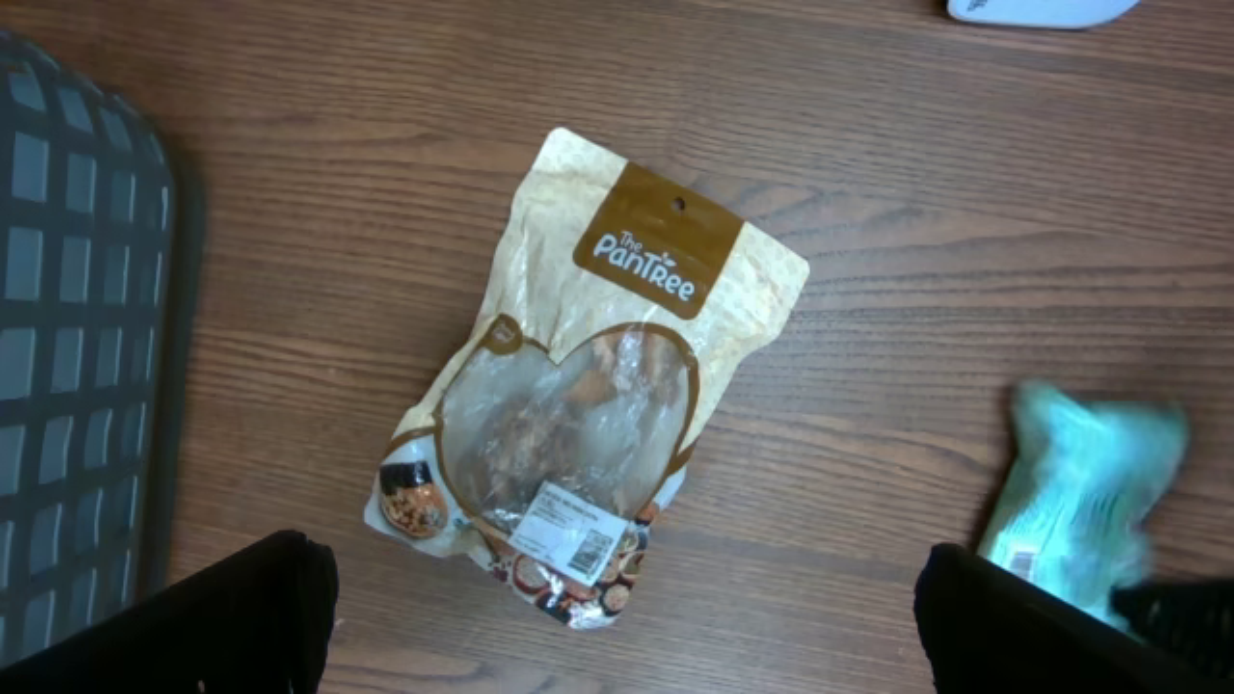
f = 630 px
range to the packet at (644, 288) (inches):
12.1
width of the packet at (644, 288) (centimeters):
13.1
